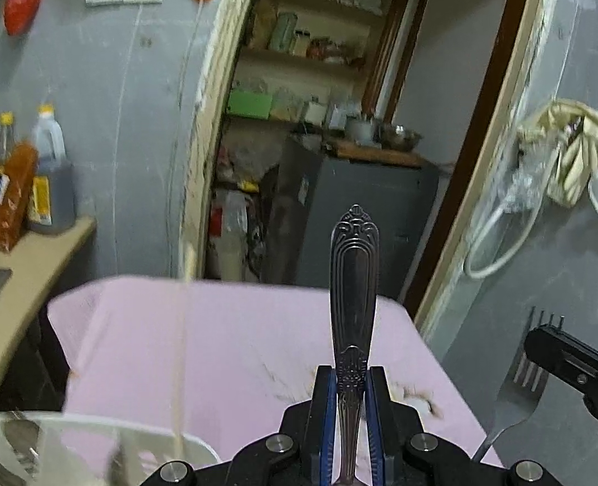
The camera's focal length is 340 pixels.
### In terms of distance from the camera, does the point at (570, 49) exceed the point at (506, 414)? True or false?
true

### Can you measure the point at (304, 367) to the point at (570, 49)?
41.3 in

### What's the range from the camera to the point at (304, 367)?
16.4 in

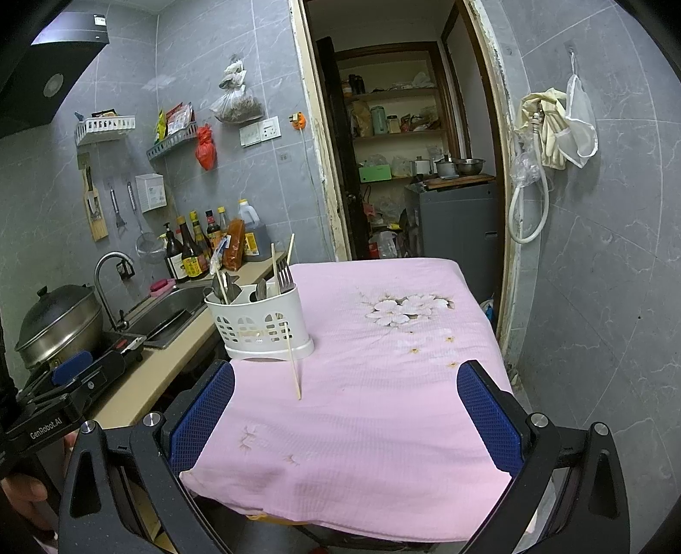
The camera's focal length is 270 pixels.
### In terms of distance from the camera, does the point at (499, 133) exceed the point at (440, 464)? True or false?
true

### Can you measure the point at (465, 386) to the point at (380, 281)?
23.0 in

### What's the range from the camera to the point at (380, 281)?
26.7 in

